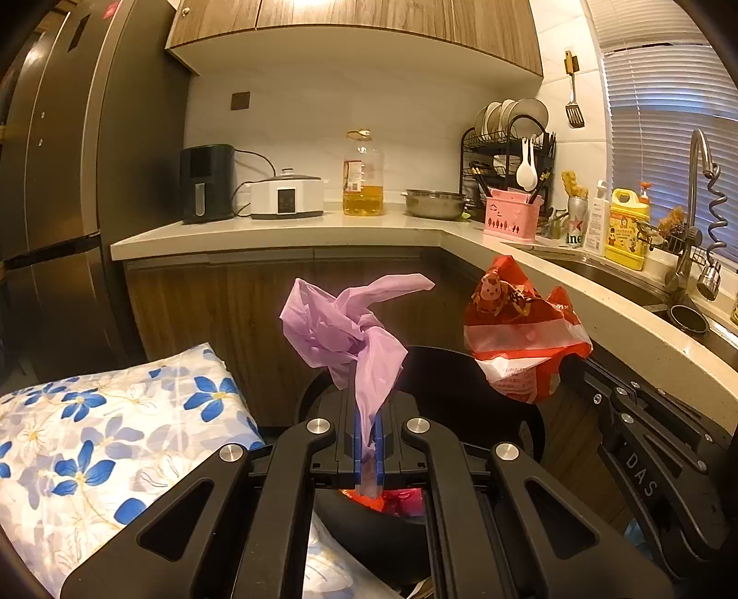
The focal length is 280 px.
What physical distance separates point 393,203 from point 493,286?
3.899ft

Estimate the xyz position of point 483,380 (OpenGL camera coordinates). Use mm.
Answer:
(135, -91, -302)

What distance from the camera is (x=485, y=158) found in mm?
1160

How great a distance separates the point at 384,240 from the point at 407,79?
952 millimetres

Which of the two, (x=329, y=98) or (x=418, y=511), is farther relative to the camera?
(x=329, y=98)

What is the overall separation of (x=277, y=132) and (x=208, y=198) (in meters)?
0.448

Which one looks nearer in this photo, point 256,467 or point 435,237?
point 256,467

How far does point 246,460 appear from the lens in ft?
0.204

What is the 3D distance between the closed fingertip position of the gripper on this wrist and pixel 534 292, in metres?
0.113

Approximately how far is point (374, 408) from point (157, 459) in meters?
0.295

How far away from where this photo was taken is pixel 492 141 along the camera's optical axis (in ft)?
3.142

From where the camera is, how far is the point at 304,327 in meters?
0.118

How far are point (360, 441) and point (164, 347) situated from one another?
0.945 metres

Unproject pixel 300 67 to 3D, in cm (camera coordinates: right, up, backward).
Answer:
(-30.4, 106.0, -94.2)

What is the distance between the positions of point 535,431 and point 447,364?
0.455 feet

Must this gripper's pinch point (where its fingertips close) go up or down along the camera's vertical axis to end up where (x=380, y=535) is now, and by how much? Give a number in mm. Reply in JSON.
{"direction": "down", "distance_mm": 125}

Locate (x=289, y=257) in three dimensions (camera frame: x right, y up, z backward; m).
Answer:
(-0.203, 0.115, -0.724)

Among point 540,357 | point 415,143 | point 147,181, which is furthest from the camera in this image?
point 415,143

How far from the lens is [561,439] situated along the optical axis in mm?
325

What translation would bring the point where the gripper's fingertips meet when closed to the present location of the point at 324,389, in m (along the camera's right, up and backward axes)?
(-0.045, -0.057, -0.154)

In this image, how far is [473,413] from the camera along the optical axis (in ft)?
1.025

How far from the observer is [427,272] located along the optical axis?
0.804m

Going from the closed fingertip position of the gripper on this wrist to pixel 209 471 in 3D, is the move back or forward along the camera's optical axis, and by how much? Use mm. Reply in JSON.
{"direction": "back", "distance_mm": 77}

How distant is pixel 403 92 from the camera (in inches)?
41.87

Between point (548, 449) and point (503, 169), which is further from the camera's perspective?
point (503, 169)

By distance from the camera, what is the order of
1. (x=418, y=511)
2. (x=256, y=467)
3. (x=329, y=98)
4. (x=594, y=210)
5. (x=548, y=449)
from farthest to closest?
1. (x=329, y=98)
2. (x=594, y=210)
3. (x=548, y=449)
4. (x=418, y=511)
5. (x=256, y=467)

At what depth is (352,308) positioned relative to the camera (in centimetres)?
13.2
